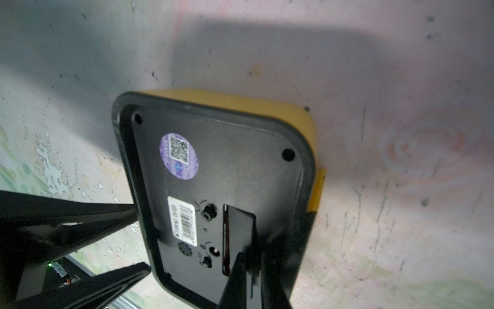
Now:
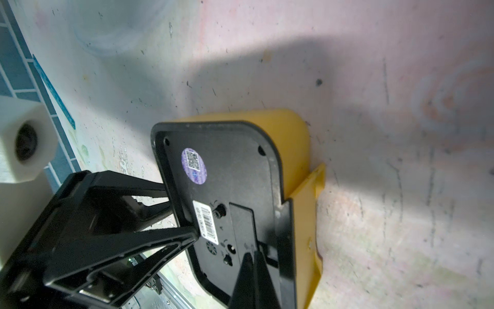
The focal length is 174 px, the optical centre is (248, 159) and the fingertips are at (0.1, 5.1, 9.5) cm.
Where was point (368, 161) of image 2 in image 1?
[338, 185]
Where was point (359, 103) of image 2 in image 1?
[339, 136]
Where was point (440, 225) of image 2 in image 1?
[382, 237]
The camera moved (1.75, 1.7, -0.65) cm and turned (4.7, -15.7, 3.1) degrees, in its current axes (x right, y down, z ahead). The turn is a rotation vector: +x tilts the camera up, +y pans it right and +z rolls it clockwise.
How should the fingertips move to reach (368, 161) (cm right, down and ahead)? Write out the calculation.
Match in image 1: (338, 185)
Lens distortion: small
With the camera's turn undone = (338, 185) rotated by (-4.7, 15.7, -3.1) degrees = (415, 200)
Disparity in x = 415 − 368 = 47 px
Pixels from centre = 415 − 248 = 167 px
Depth = (focal length × move right − pixels from centre × move ahead) ÷ disparity = (174 × 1.75 − 167 × (-0.65)) ÷ 47 = (304.5 − (-108.55)) ÷ 47 = 413.05 ÷ 47 = 8.8 cm
Right of the camera = (x − centre x) × depth ÷ focal length = (368 − 248) × 8.8 ÷ 174 = 6.1 cm
Down from the camera = (y − centre y) × depth ÷ focal length = (161 − 159) × 8.8 ÷ 174 = 0.1 cm
Offset = (right, down, depth) − fingertips = (6.1, 0.1, 8.8) − (0.1, 5.1, 9.5) = (6.0, -5.0, -0.7) cm
Between the fingers? no
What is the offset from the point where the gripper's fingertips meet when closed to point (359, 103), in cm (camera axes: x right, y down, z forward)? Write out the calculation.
Match in image 1: (339, 136)
Lens distortion: small
With the camera's turn undone = (339, 136) rotated by (-4.7, 15.7, -3.1) degrees = (409, 140)
Disparity in x = 409 − 359 = 50 px
Pixels from centre = 409 − 248 = 161 px
Depth = (focal length × move right − pixels from centre × move ahead) ÷ disparity = (174 × 1.75 − 161 × (-0.65)) ÷ 50 = (304.5 − (-104.65)) ÷ 50 = 409.15 ÷ 50 = 8.2 cm
Right of the camera ≈ 5.2 cm
Down from the camera ≈ -2.4 cm
Offset = (right, down, depth) − fingertips = (5.2, -2.4, 8.2) − (0.1, 5.1, 9.5) = (5.1, -7.5, -1.3) cm
Between the fingers? no
